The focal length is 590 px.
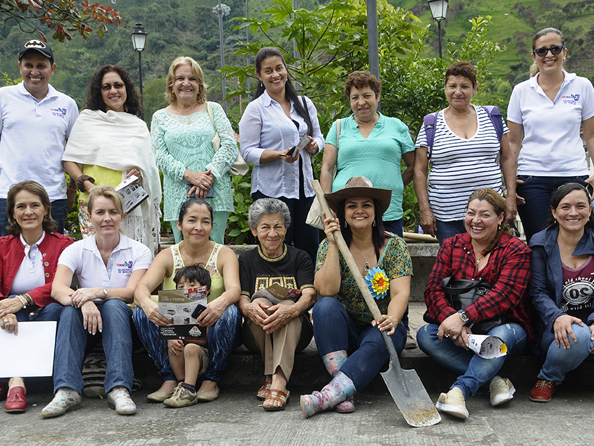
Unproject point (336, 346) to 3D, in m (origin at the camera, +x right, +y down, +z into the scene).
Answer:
(0.24, 0.74, 3.51)

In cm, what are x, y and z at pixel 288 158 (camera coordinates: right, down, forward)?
(-6, -47, 424)

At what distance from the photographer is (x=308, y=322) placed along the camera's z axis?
3771 millimetres

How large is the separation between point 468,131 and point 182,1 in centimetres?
6882

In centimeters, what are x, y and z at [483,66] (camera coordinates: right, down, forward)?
(283, -236, 891)

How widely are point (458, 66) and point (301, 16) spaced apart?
2.51 meters

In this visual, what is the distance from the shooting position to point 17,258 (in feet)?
12.6

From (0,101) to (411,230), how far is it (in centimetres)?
477

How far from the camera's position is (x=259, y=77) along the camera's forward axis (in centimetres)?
455

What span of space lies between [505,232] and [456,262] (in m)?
0.37

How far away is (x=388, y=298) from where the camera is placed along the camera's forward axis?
12.2 feet

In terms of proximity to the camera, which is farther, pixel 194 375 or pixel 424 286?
pixel 424 286

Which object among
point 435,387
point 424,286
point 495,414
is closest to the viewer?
point 495,414

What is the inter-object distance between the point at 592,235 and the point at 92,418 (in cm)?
311

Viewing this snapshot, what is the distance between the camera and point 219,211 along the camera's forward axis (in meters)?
4.39

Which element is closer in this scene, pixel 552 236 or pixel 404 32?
pixel 552 236

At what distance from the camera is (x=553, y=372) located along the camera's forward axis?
11.3ft

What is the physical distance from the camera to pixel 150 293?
3743 millimetres

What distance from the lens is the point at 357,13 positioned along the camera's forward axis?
6707mm

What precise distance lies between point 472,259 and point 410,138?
112 centimetres

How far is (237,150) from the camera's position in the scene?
4453 millimetres

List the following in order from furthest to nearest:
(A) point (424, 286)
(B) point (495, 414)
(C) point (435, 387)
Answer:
(A) point (424, 286), (C) point (435, 387), (B) point (495, 414)

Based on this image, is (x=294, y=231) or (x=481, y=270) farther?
(x=294, y=231)
